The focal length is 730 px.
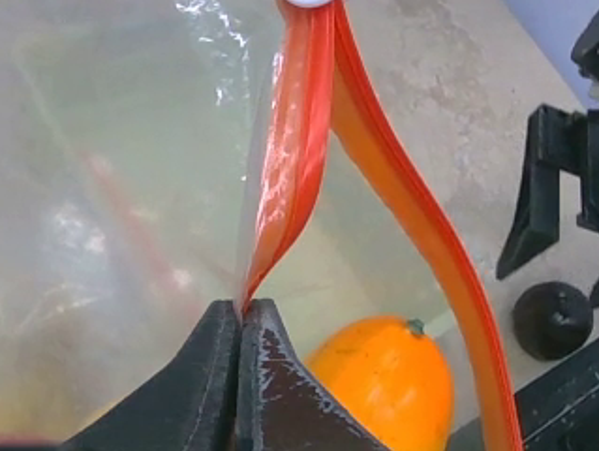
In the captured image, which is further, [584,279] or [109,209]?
[584,279]

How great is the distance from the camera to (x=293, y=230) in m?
0.13

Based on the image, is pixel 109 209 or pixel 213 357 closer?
pixel 213 357

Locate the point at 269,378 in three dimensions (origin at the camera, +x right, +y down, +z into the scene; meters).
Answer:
(-0.004, 0.020, 0.099)

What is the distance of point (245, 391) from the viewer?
0.313 ft

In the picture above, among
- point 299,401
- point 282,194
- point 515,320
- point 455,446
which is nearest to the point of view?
point 299,401

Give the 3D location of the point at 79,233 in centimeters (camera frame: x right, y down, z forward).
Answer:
(-13.0, 0.5, 43.0)

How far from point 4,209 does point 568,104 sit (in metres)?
0.66

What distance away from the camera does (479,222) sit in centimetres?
68.1

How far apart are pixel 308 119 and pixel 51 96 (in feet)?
1.26

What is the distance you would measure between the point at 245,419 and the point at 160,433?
0.034 feet

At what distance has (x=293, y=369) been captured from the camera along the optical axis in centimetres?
10.4

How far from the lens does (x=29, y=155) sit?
1.467 ft

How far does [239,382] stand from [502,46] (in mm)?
822

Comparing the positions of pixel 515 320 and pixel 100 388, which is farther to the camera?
pixel 515 320

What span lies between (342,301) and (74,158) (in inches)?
9.08

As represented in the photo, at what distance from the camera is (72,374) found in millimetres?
387

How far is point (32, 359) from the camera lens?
39.2 centimetres

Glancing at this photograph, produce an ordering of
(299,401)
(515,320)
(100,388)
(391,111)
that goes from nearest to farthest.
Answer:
(299,401)
(100,388)
(515,320)
(391,111)

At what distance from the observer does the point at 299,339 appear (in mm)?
533

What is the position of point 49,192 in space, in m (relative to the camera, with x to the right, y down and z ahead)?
(-0.152, -0.020, 0.439)

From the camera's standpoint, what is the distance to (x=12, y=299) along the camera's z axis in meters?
0.41

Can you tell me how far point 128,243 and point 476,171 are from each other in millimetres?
399
